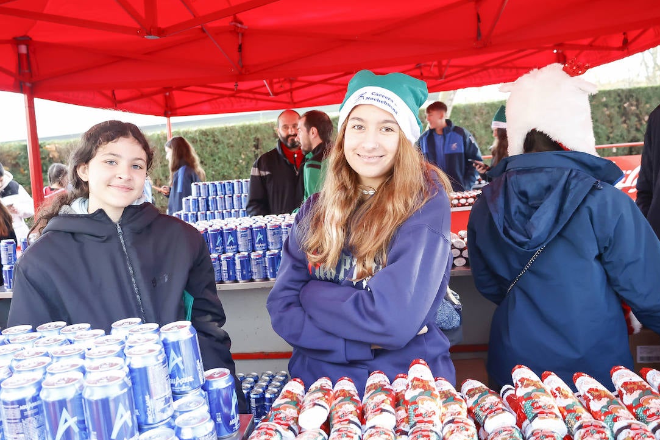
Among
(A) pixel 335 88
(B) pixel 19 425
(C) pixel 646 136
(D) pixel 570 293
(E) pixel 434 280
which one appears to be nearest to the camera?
(B) pixel 19 425

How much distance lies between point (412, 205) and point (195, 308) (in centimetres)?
95

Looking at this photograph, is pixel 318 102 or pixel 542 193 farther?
pixel 318 102

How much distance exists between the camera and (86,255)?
1863 mm

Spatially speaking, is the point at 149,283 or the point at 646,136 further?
the point at 646,136

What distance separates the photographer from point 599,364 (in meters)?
2.09

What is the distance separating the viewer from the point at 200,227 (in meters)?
3.61

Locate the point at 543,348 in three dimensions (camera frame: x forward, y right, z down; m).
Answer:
(2.12, 0.83, 0.50)

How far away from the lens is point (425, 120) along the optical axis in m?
12.6

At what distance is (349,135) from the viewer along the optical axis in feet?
6.45

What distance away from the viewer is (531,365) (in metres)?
2.13

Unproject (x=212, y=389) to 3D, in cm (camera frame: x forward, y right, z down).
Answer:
(122, -27, 40)

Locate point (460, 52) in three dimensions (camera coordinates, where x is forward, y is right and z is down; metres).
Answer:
(5.53, 1.34, -1.74)

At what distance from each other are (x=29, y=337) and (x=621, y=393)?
1493 millimetres

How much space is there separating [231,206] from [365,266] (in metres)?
5.43

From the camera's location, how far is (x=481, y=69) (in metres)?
8.65

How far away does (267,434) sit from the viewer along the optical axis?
1.14m

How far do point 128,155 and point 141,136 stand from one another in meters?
0.16

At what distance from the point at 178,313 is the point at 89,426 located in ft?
3.34

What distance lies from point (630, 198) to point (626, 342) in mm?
562

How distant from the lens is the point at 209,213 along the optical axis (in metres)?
7.03

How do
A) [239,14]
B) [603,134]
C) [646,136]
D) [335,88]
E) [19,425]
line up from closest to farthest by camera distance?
[19,425], [646,136], [239,14], [335,88], [603,134]

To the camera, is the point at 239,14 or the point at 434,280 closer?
the point at 434,280
